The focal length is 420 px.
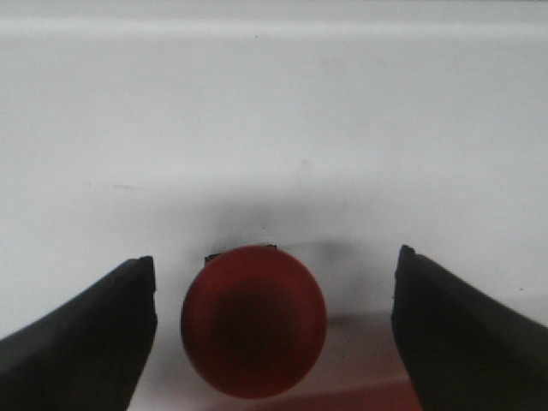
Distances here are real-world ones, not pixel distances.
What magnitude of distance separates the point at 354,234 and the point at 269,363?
0.328ft

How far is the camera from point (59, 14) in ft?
0.66

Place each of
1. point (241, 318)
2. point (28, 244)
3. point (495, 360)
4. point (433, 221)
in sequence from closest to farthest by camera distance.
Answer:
point (495, 360) → point (241, 318) → point (28, 244) → point (433, 221)

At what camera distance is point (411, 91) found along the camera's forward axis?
21.3cm

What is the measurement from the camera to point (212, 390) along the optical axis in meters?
0.18

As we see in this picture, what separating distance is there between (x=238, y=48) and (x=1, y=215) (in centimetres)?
13.1

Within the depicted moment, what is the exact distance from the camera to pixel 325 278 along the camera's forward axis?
193 millimetres

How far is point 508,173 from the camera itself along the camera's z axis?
8.32 inches

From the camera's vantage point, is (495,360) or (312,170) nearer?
(495,360)

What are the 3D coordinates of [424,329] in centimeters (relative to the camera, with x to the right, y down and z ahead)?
(3.4, 3.3, 9.7)

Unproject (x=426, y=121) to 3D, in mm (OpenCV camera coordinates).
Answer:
(76, -33, 212)

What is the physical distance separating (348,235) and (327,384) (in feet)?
0.21

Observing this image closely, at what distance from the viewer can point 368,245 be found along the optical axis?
19.8 cm

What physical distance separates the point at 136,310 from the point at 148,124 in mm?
115

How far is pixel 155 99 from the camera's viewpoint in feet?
0.65

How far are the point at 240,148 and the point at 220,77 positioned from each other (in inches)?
1.44

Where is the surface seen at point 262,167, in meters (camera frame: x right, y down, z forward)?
(-0.006, -0.009, 0.199)

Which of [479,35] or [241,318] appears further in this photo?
[479,35]

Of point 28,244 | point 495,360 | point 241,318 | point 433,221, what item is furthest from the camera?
point 433,221

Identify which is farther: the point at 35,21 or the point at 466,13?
the point at 466,13

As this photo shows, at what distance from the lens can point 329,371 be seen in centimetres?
18.2

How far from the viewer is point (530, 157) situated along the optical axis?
0.700ft

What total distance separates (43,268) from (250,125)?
0.364 feet
